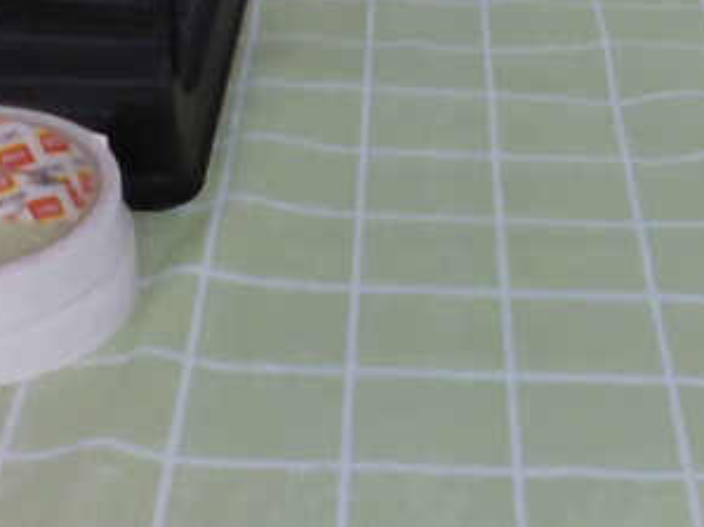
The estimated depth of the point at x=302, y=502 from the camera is 37.4 centimetres.
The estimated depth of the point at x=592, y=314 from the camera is 43.5 centimetres.
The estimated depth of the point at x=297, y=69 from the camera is 53.4 centimetres.
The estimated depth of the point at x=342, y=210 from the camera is 46.9 centimetres.
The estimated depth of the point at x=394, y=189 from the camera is 47.9 centimetres.
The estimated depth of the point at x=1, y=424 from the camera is 39.2 centimetres.
